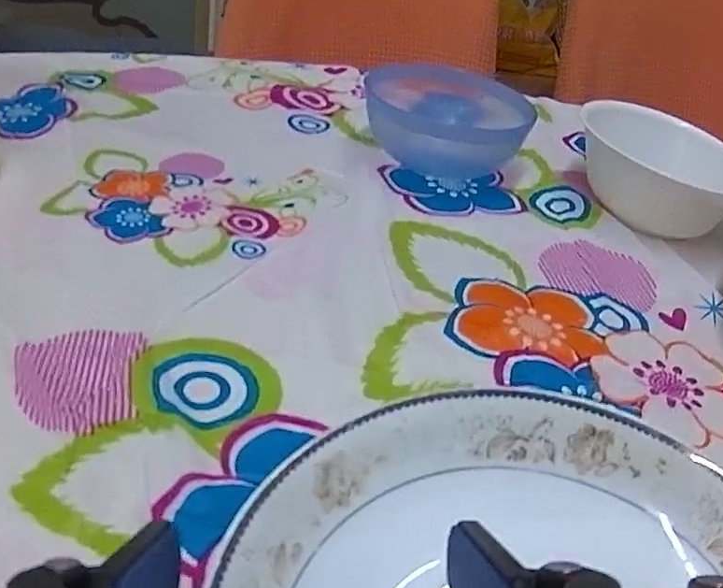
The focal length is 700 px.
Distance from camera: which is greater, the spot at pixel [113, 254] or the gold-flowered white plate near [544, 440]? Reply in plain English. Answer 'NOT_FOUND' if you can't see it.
The spot at pixel [113, 254] is farther.
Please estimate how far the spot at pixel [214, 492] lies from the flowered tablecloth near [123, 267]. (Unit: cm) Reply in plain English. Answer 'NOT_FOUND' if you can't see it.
Roughly 12.6cm in a straight line.
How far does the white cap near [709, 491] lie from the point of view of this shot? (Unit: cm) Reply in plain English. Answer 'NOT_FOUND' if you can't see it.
NOT_FOUND
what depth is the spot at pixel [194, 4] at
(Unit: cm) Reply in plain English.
The depth is 139.4cm.
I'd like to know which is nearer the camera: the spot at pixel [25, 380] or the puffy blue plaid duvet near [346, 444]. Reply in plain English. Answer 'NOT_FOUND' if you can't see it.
NOT_FOUND
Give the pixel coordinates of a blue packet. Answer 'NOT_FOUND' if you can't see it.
NOT_FOUND
